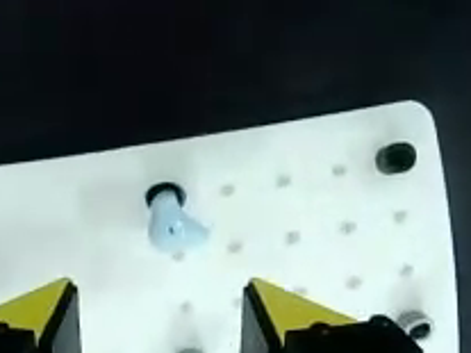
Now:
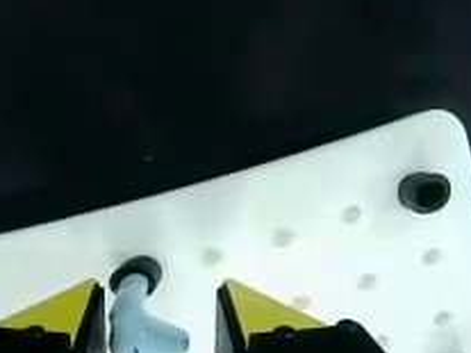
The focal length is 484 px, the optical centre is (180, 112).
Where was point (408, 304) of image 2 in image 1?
[379, 252]
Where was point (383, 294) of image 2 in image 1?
[359, 241]
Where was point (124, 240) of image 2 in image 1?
[156, 169]
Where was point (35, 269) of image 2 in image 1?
[79, 188]
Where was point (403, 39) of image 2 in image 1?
[392, 46]
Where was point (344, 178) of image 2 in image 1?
[334, 142]
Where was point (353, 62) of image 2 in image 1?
[351, 58]
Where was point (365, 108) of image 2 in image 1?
[356, 93]
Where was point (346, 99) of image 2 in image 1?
[343, 84]
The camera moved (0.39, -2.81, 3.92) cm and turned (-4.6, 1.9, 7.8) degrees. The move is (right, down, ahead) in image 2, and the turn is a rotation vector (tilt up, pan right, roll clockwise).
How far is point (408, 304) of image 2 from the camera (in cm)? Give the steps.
In image 1: (379, 252)
Lens distortion: too large to triangulate
Depth by eye ≈ 12.0 cm
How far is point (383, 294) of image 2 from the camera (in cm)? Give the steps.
In image 1: (359, 241)
Lens distortion: too large to triangulate
Depth by eye ≈ 12.2 cm
